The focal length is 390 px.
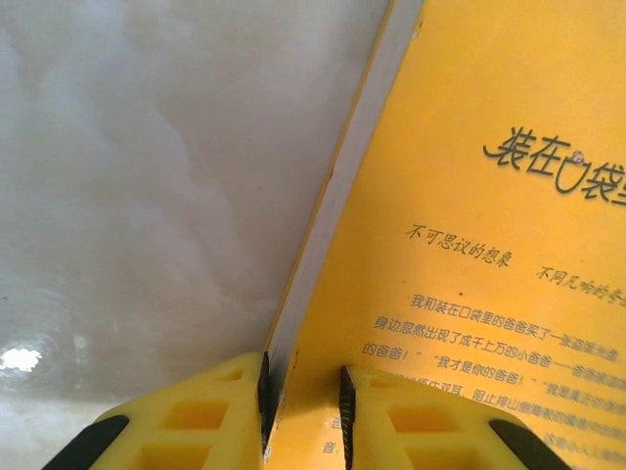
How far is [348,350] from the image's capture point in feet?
0.299

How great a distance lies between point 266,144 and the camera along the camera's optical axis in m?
0.083

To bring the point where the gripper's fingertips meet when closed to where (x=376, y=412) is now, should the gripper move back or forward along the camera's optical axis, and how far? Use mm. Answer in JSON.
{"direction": "back", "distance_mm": 28}

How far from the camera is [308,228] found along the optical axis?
9.0 centimetres

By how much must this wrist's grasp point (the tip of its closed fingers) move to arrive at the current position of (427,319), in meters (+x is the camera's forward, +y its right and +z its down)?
(0.000, 0.029, -0.014)

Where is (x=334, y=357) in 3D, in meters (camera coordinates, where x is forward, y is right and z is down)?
(0.091, 0.006, 0.028)

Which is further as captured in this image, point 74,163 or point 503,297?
point 503,297

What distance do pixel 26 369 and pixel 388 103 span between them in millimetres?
95

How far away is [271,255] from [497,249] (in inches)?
2.15

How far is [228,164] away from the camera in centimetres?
8.2

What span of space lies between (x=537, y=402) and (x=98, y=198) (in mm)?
125

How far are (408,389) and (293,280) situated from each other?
0.034 metres

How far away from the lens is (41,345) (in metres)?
0.081

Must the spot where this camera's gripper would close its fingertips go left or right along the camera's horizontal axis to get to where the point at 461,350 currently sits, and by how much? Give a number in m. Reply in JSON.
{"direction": "right", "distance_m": 0.039}

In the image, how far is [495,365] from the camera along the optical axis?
102 millimetres

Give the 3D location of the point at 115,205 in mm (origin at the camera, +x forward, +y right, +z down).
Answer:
(78, -39, -7)

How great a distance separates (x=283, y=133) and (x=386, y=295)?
0.143 feet

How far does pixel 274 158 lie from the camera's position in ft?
0.279

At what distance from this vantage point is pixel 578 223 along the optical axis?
97mm

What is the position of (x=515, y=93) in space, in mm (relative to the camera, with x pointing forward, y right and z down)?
(83, 46, -31)

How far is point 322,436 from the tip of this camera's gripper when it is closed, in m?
0.015

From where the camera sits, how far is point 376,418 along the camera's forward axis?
0.064 metres

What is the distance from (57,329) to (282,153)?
6.1cm

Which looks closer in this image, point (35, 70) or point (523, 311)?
point (35, 70)
